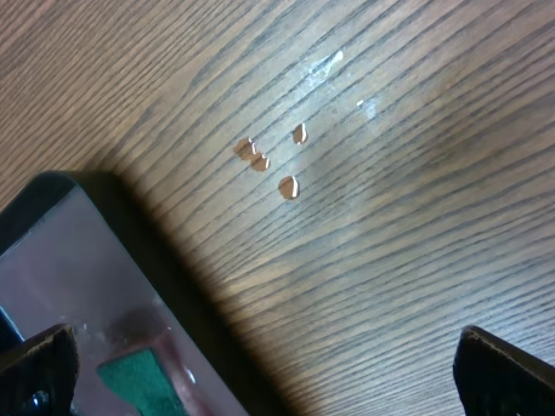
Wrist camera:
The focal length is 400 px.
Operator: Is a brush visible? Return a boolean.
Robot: false
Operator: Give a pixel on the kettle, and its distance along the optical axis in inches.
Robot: There isn't a kettle in this view.
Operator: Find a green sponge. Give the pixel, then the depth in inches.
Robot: x=142, y=380, 10.2 in
